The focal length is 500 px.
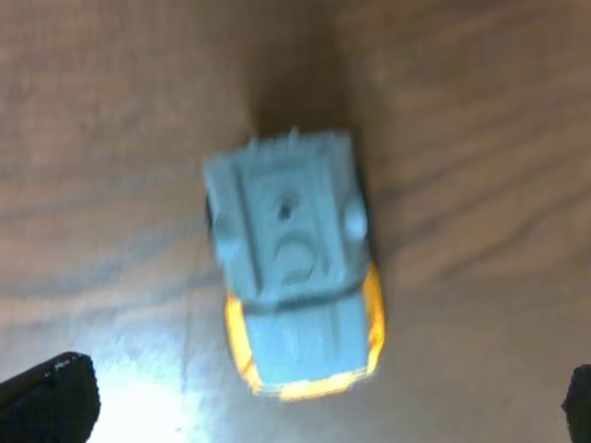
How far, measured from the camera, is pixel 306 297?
6.08 inches

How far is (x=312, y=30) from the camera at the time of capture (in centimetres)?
21.3

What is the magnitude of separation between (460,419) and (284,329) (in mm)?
131

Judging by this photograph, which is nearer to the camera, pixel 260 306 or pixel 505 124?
pixel 260 306

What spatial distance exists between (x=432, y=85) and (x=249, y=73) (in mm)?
80

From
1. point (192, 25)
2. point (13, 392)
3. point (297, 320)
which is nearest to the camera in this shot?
point (13, 392)

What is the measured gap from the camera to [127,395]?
23.0cm

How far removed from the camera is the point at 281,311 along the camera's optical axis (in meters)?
0.15

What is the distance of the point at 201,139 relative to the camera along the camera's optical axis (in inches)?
8.55

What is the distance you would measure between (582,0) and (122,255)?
233 mm

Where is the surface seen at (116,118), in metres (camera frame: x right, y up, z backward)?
(-0.075, 0.044, -0.215)

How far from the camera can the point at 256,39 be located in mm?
213

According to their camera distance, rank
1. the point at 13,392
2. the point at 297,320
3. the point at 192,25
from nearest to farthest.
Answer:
the point at 13,392 → the point at 297,320 → the point at 192,25

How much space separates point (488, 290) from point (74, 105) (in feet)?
0.66

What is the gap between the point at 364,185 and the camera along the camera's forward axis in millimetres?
221

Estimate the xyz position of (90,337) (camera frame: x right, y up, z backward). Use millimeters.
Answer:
(-90, -51, -227)

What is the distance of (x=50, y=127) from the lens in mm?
215

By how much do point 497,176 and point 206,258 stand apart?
136 millimetres

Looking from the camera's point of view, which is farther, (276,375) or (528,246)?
(528,246)

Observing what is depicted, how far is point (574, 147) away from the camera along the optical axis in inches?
8.75

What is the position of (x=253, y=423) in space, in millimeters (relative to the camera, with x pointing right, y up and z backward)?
(-19, -94, -234)

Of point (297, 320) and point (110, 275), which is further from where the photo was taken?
point (110, 275)

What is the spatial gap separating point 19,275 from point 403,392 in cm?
17.9
